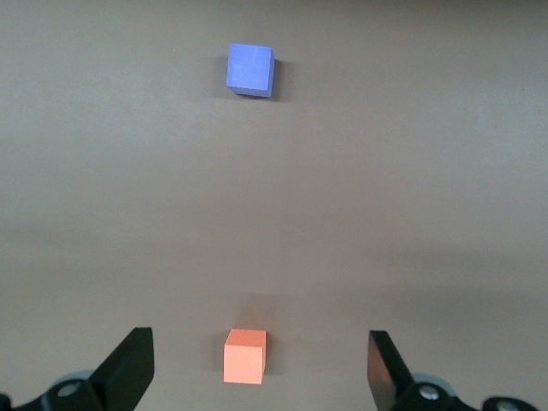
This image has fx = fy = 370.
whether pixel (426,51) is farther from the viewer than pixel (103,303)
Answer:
no
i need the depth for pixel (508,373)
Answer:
It's 60.9 centimeters away.
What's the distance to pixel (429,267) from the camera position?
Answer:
Depth: 59.5 centimeters.
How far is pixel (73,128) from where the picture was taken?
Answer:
Pixel (73,128) sits about 60.8 centimeters away.
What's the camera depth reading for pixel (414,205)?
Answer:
I'd estimate 58.4 centimeters.
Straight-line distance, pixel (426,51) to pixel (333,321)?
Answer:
Estimated: 45.8 centimeters.
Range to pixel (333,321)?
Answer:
Roughly 62.0 centimeters from the viewpoint.
